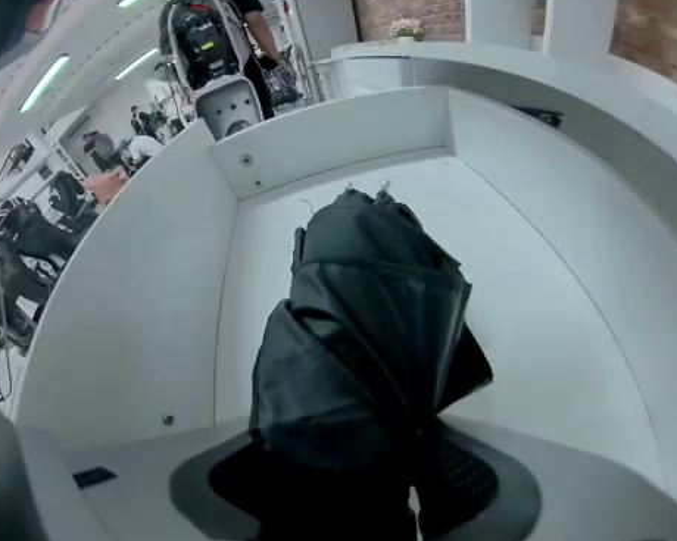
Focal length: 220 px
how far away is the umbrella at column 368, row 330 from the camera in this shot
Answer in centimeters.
About 7.9cm.
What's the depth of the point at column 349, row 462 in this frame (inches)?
The camera is 2.4in from the point at column 349, row 462.
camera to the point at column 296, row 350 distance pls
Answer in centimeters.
About 7.5cm from the camera.
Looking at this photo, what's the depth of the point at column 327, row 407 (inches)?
Approximately 2.6in.
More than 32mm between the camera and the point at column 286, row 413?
yes
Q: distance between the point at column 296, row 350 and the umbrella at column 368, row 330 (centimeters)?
roughly 2.7cm
